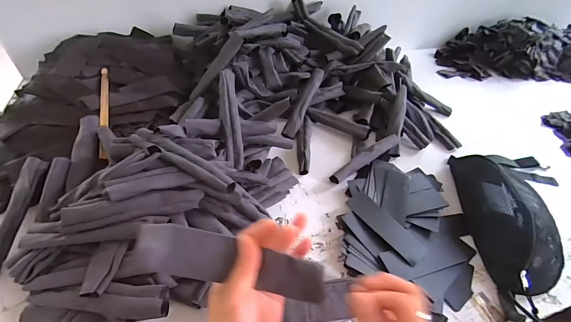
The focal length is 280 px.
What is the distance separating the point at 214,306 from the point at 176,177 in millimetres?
217

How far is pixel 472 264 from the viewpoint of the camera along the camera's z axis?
1.589 feet

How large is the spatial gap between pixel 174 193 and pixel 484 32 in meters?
1.201

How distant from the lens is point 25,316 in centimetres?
37.2

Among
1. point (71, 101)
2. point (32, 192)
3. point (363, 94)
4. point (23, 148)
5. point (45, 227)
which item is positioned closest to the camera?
point (45, 227)

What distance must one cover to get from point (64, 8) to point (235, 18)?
1.580 ft

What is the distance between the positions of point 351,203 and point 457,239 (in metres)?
0.199

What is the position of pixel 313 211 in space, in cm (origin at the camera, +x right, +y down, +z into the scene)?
(5.3, 9.6, 53.7)

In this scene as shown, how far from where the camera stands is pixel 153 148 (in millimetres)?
427

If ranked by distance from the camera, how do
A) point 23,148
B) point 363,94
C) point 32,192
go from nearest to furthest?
point 32,192, point 23,148, point 363,94

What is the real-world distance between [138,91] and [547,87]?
1252 mm

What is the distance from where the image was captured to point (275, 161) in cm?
57.1

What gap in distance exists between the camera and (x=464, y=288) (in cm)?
45.2

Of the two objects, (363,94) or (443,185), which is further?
(363,94)

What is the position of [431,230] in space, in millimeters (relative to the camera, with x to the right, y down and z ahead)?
(262, 125, 511)

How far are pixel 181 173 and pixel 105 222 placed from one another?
11.9cm

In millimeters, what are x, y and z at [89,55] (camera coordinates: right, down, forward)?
(-455, -245, 658)

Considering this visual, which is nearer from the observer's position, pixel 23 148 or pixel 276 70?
pixel 23 148

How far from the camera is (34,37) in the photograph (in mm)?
768

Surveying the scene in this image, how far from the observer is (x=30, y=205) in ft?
1.499

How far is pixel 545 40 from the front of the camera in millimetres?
982

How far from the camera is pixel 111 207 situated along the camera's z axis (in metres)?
0.394

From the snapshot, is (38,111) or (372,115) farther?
(372,115)
